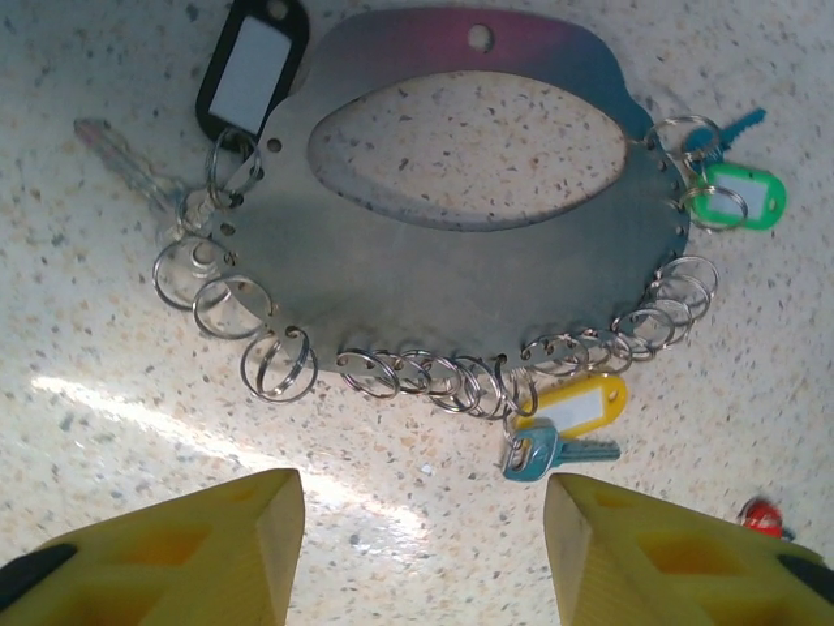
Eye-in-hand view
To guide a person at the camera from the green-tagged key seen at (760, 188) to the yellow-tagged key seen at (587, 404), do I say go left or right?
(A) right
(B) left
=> (B)
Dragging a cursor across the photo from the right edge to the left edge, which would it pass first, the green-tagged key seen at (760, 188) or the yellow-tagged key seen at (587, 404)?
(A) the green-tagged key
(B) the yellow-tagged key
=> (A)
